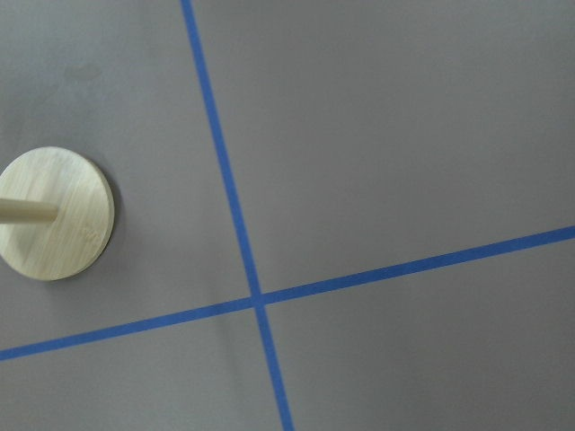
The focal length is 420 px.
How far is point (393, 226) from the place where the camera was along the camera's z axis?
14.40 inches

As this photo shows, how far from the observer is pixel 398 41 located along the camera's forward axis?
0.368 metres

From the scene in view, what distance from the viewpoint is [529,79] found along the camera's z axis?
13.85 inches

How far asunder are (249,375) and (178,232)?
0.485 ft

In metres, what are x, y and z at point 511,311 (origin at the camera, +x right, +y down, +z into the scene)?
(0.188, 0.078, 0.351)

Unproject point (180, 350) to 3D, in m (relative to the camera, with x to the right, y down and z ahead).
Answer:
(-0.101, 0.124, 0.391)

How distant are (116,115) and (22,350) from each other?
0.252 metres

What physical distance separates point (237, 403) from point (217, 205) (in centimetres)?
18.3

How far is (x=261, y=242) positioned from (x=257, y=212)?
28mm

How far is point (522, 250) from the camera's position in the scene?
1.149 feet

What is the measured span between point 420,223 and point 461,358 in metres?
0.120

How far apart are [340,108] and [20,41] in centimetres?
33.2

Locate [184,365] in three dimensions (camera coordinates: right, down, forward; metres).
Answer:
(-0.096, 0.137, 0.390)

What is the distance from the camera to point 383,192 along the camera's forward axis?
1.205 ft

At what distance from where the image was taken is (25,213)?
35.8cm

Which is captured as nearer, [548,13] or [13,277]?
[548,13]

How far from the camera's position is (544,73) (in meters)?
0.350

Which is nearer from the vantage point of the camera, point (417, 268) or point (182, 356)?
point (417, 268)

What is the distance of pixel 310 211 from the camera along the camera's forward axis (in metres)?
0.376

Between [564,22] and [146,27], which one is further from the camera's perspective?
[146,27]

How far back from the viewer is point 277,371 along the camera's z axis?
0.378m
